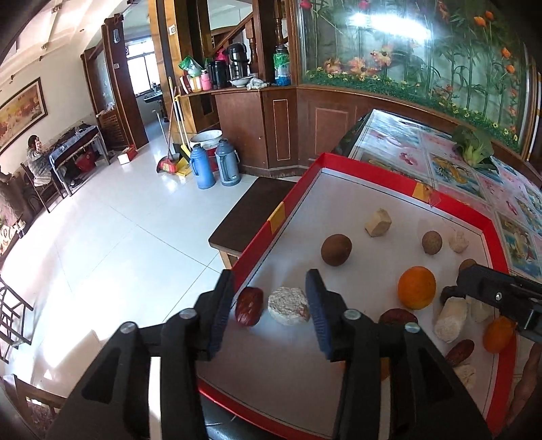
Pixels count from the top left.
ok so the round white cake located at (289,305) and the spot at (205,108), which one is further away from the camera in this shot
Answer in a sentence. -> The spot at (205,108) is farther.
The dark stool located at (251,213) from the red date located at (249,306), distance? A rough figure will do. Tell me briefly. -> Roughly 50 cm in a straight line.
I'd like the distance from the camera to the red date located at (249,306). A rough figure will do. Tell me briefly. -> Around 12 cm.
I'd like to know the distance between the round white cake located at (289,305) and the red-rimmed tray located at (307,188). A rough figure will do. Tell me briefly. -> Around 13 cm, point to point.
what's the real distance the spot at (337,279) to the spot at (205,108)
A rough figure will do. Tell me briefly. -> About 198 cm, straight-line.
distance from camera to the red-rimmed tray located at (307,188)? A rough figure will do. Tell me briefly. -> Depth: 21 cm.
